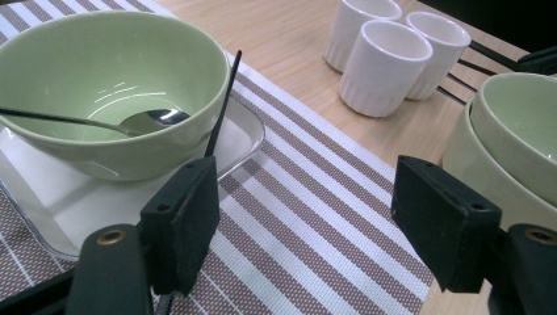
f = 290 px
Can you measure point column 80, row 175 to point column 490, row 171 in meters? Digits only.
=> 0.260
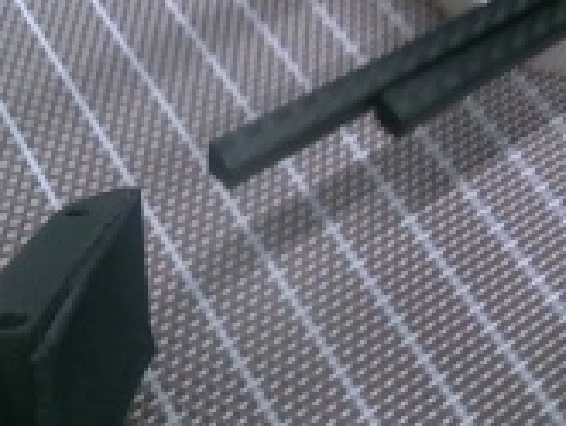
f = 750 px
Can you measure point column 303, row 269 to point column 173, row 70 in meters? Digits only.
=> 0.047
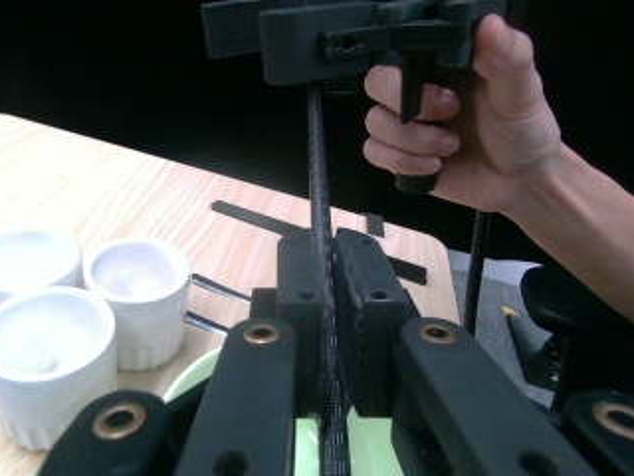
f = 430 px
Can you measure point column 438, row 344 to point column 218, row 131 in meters? Digits only.
=> 1.118
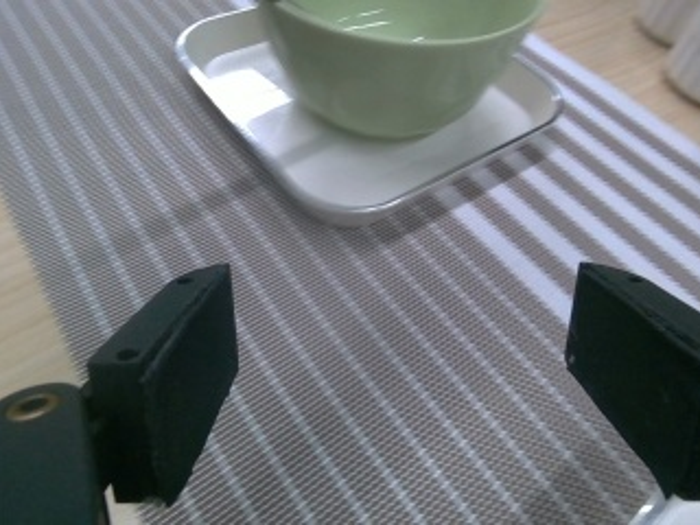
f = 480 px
Can you measure point column 357, row 460 to point column 407, row 152 in meters? Digits only.
=> 0.141
